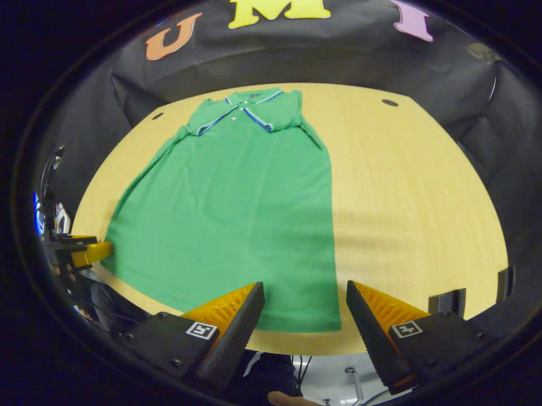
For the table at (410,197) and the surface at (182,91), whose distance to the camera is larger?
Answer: the surface at (182,91)
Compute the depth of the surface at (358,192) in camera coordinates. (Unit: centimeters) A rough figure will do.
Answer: ~22 cm
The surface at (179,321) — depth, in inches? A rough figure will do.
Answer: ~3 in
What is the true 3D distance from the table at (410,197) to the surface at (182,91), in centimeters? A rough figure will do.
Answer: ~90 cm
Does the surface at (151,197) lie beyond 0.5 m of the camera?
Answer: no
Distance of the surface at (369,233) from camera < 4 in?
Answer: no
